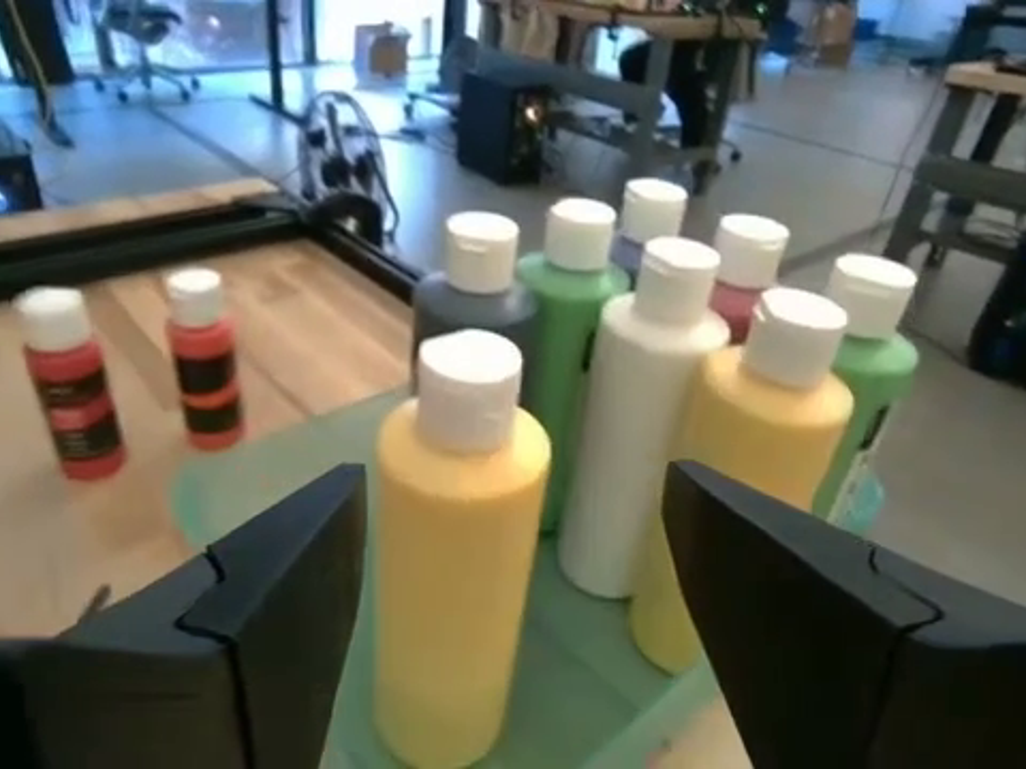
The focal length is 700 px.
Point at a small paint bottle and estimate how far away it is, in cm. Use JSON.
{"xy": [65, 355], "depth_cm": 32.8}
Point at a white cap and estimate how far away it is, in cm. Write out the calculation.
Position in the image: (467, 359)
Endpoints: (466, 452), (471, 330)
Size in the image = sqrt((471 - 466)**2 + (452 - 330)**2) = 122 px
True size ~ 3.4 cm
Depth = focal length * true size / size in the image = 700 * 3.4 / 122 = 19.5 cm
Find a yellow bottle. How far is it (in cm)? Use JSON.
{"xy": [766, 413], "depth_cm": 22.1}
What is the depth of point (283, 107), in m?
4.185
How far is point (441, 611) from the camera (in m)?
0.201
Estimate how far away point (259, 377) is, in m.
0.456
